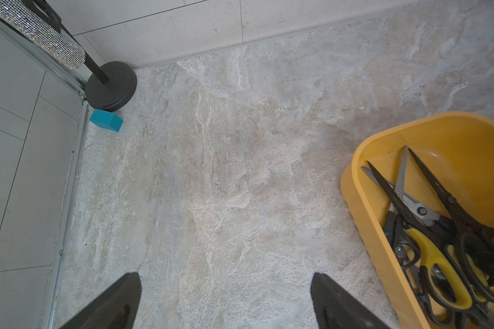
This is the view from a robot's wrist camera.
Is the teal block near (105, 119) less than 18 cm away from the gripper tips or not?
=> no
